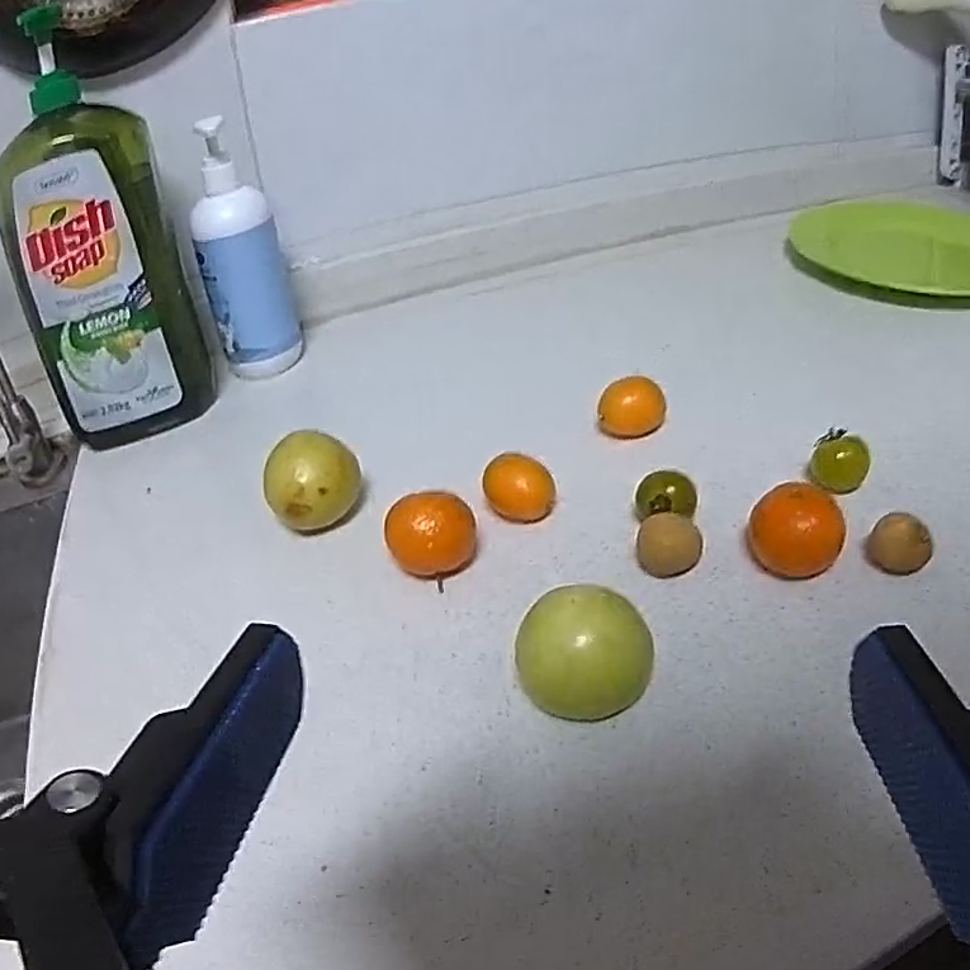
Input: For a robot that picked up the green fruit seen at (581, 646), which way would it carry it to reach the dish soap bottle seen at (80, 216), left or right in the frame?
Output: Left
Input: Across the image, toward the green plate seen at (884, 245), which way does the green fruit seen at (581, 646) need to go? Left or right?
Output: Right
Input: Is the measured width of the green fruit seen at (581, 646) below 0.1 metres? (yes/no)
Output: Yes
Input: In the wrist camera image, which vertical direction is the dish soap bottle from the green fruit seen at (581, 646)? Reply with down or up.
Output: Up
Input: The green fruit seen at (581, 646) won't move. To reach it, does the green plate seen at (884, 245) go up or down in the image?
Output: Down
Input: Seen from the camera, does the green fruit seen at (581, 646) appear closer or farther than the dish soap bottle?
Output: Closer
